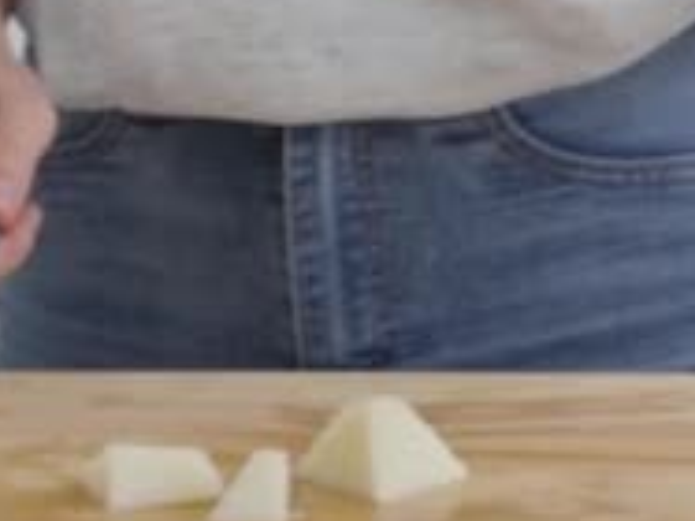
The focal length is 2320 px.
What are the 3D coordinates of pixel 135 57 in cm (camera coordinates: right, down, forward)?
(-9, -9, 104)

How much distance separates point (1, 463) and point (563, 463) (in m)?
0.22

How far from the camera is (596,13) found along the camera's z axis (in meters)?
1.00

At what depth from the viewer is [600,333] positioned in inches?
42.0

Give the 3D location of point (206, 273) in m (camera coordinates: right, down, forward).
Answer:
(-0.06, 0.01, 1.07)

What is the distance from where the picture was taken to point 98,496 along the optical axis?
850mm

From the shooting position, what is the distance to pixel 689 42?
106 cm

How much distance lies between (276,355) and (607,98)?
194 millimetres

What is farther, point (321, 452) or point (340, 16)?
point (340, 16)

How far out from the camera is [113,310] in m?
1.10

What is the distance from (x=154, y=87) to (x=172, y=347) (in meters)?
0.13

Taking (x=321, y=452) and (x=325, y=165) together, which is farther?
(x=325, y=165)

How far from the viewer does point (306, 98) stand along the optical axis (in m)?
1.01

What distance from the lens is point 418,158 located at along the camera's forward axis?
1034mm

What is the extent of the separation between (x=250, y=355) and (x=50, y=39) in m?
0.18

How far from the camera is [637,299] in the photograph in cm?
106

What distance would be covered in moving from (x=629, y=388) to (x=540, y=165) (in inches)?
4.3

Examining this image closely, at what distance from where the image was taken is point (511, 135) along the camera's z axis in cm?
103

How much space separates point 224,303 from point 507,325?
0.13 metres

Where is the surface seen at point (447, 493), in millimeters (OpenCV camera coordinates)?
(37, 86, 859)
